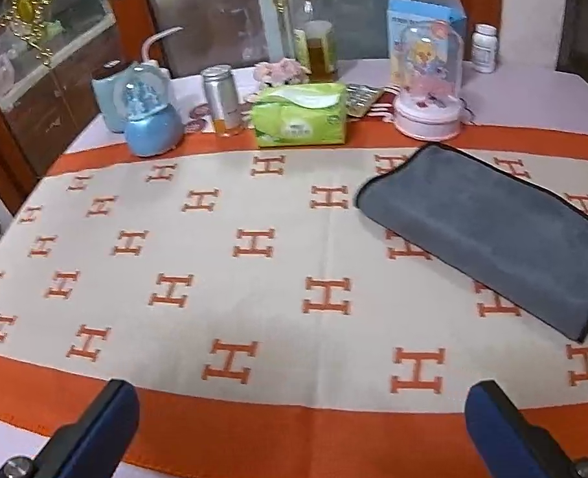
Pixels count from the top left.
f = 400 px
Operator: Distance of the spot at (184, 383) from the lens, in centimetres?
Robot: 34.6 centimetres
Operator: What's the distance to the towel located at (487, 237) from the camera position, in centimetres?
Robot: 39.4 centimetres
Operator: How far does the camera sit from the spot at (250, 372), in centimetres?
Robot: 34.8 centimetres
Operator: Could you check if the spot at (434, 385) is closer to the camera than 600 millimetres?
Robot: yes
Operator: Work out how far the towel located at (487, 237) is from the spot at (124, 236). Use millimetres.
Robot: 455 millimetres
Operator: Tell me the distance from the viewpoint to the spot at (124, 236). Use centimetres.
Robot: 50.5 centimetres
